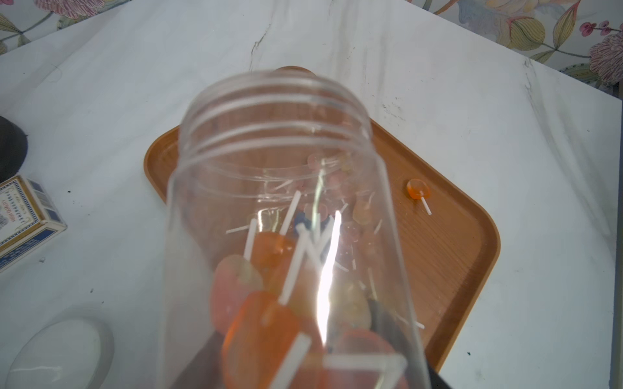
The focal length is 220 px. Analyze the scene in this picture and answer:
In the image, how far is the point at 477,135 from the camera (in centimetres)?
28.1

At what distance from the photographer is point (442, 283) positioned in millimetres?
196

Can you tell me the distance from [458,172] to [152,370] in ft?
1.097

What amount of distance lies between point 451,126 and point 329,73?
6.96 inches

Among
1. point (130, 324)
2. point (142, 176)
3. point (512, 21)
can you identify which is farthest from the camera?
point (512, 21)

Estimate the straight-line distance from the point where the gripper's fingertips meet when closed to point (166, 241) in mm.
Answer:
161

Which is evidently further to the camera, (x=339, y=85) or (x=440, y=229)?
(x=339, y=85)

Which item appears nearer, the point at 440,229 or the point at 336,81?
the point at 440,229

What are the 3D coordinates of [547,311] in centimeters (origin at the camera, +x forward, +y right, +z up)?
(19.6, 21.5, -10.3)

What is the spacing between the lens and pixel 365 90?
0.300 metres

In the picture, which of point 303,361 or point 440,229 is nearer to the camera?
point 303,361

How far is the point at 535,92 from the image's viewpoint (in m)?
0.328

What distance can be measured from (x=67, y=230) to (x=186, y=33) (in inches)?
11.19

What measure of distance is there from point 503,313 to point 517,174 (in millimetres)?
158

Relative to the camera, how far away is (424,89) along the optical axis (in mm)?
311

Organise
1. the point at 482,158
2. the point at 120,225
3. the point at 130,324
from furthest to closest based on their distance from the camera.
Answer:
the point at 482,158 > the point at 120,225 > the point at 130,324

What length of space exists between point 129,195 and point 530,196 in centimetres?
42.6

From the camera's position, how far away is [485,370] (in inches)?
6.81

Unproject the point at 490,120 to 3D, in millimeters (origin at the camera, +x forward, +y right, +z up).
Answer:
(296, 247, 88)

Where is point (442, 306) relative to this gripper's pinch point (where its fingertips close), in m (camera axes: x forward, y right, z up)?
(0.093, 0.115, -0.044)

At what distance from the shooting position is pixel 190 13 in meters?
0.344

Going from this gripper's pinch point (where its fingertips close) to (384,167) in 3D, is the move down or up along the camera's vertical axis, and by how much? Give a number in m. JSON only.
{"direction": "up", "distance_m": 0.074}

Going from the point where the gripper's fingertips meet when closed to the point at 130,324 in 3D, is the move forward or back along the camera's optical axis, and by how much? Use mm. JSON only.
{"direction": "forward", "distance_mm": 72}

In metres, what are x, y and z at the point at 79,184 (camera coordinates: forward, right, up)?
(0.211, -0.223, 0.005)

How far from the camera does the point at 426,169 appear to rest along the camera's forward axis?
240mm

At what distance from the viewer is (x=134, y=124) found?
0.806ft

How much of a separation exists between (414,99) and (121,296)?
14.89 inches
